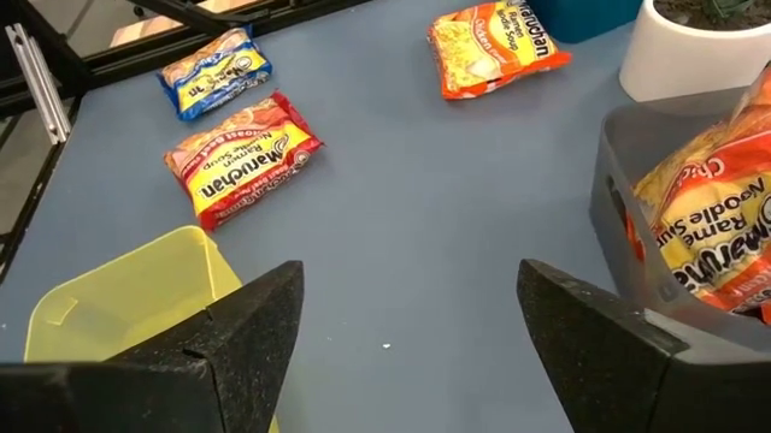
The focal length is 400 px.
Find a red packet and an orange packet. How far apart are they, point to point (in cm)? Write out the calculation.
Red packet: pixel (241, 160), depth ~ 35.3 cm
Orange packet: pixel (498, 48), depth ~ 38.5 cm
Offset in the image plane ~ 26.6 cm
Depth offset = 38.5 - 35.3 = 3.2 cm
Distance = sqrt(offset in the image plane**2 + depth offset**2) = sqrt(26.6**2 + 3.2**2) = 26.8 cm
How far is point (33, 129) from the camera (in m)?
0.543
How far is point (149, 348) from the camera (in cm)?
6.2
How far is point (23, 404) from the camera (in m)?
0.036
